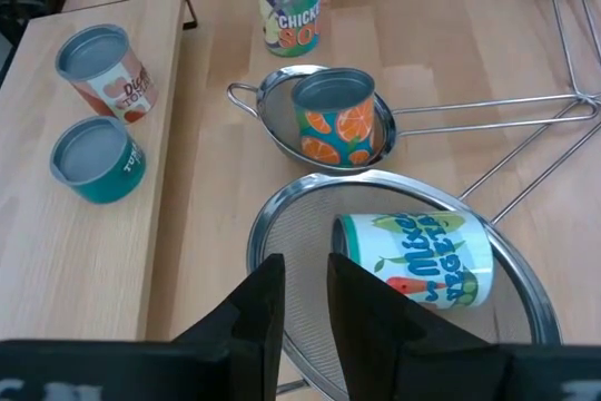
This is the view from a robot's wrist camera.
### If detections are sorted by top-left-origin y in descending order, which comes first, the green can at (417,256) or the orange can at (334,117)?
The green can.

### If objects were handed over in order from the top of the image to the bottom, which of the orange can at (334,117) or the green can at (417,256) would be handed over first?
The orange can.

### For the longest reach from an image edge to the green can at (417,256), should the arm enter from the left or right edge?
Left.

